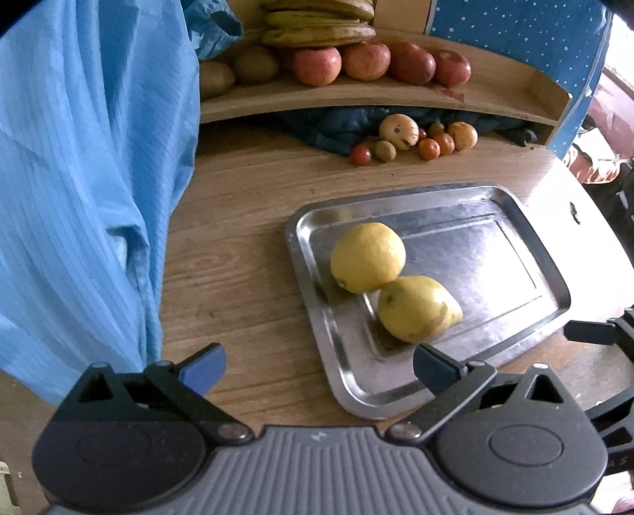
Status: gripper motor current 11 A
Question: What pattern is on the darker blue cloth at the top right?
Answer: It has small white specks scattered over it.

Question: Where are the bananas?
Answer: On the wooden shelf

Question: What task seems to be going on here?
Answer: Picking up or placing fruit

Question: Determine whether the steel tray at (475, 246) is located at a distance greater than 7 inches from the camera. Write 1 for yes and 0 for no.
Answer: 1

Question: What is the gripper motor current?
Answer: The gripper motor current is 11 A.

